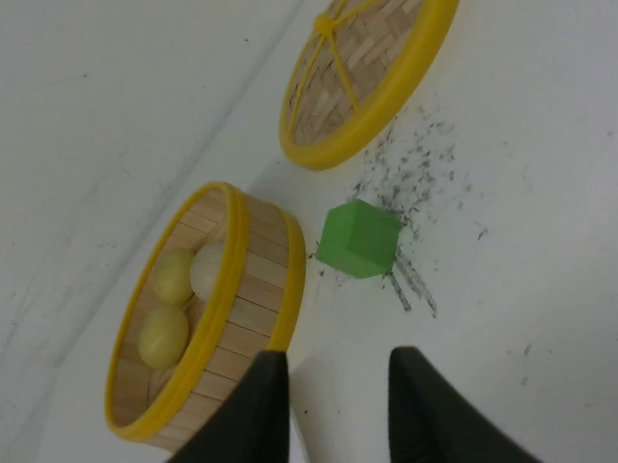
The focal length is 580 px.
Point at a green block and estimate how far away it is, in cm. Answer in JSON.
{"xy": [361, 229], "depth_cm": 33.6}
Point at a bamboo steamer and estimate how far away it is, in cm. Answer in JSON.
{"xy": [161, 402], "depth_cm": 39.5}
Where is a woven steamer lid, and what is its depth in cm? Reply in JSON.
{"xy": [375, 40], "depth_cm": 42.9}
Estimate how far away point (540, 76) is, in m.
0.302
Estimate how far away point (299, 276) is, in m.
0.426
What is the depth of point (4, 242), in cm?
89.1
